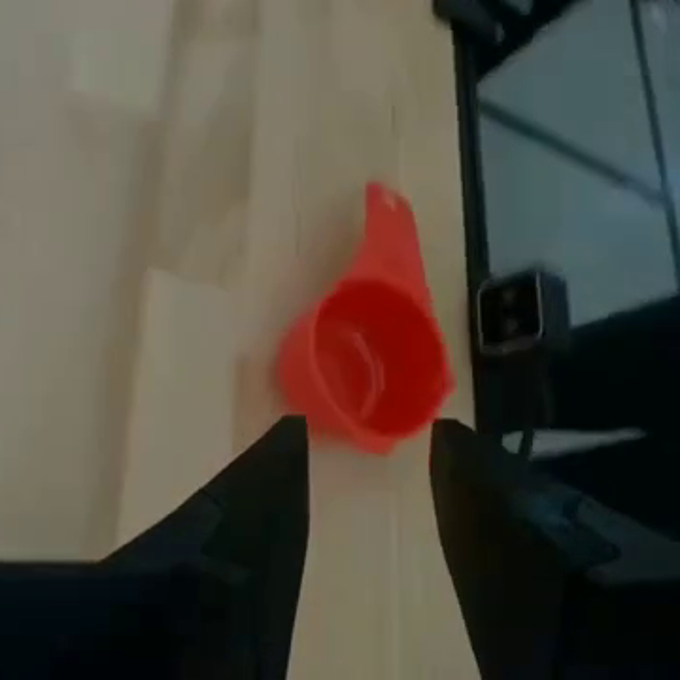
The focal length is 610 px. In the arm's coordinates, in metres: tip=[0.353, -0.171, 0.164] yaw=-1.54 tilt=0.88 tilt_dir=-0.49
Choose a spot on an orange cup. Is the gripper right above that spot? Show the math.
Orange cup: at (365, 369)
Going straight down, the gripper lands at: (133, 533)
Gap right in the image ≈ 0.105 m
Gap up in the image ≈ 0.084 m
Image right, in the arm's axes = (cos(yaw), sin(yaw)) = (cos(-1.54), sin(-1.54)) = (0.031, -1.000)
Image up, in the arm's axes = (-sin(yaw), cos(yaw)) = (1.000, 0.031)
Move = gap right · image right + gap up · image up = 0.105 · (0.031, -1.000) + 0.084 · (1.000, 0.031) = (0.087, -0.102) m
New position = tip + move = (0.353, -0.171) + (0.087, -0.102) = (0.440, -0.273) m
Distance to move = √(0.087² + (-0.102)²) = 0.134 m
Lined up (within 0.02 m)? 0.134 ≥ 0.02, so no
